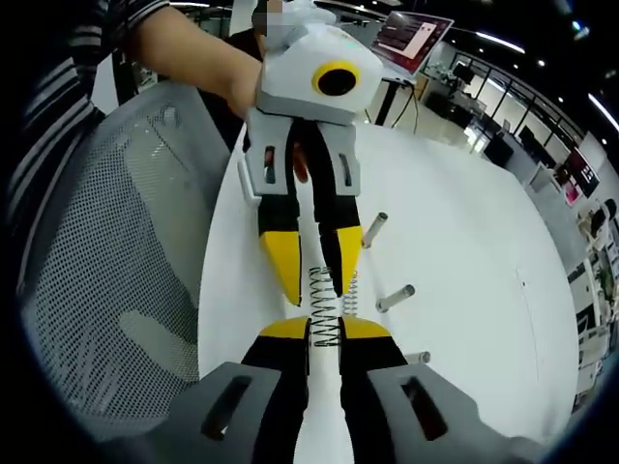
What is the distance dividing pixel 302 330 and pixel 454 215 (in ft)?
1.218

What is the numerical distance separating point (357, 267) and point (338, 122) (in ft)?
0.536

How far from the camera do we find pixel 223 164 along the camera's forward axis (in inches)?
12.39

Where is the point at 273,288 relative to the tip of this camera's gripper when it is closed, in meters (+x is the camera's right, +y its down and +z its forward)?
(-0.049, -0.001, 0.082)

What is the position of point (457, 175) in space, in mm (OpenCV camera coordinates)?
(374, -147, 435)

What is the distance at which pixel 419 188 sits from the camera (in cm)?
35.5

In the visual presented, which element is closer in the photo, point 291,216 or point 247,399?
point 247,399

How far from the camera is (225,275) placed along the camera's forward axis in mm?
206

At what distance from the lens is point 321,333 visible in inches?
4.53

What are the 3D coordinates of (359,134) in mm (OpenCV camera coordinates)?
(101, -226, 438)

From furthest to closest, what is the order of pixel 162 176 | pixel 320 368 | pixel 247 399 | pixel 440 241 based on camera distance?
pixel 440 241 → pixel 162 176 → pixel 320 368 → pixel 247 399

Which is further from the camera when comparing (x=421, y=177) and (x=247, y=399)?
(x=421, y=177)

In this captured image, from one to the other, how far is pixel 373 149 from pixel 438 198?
0.172m

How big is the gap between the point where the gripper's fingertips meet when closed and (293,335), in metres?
0.043

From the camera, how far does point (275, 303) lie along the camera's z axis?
0.199m

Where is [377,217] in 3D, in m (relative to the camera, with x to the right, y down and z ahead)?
(0.066, -0.014, 0.213)

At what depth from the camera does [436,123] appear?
2939 mm

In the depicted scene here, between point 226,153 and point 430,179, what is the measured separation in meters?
0.414

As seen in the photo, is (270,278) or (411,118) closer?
(270,278)

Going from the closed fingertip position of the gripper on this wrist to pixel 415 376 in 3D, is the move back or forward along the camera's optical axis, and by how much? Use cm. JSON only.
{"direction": "back", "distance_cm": 7.8}

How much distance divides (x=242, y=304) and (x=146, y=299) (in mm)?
107

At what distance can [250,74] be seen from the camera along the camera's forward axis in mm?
127

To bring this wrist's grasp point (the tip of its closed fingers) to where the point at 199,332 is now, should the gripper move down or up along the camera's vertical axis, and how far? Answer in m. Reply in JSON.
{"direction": "down", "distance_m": 0.040}

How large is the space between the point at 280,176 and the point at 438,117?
15.407ft

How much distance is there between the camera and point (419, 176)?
382mm

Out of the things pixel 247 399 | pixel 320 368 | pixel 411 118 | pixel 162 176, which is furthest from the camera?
pixel 411 118

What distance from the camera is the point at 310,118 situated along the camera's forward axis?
127 millimetres
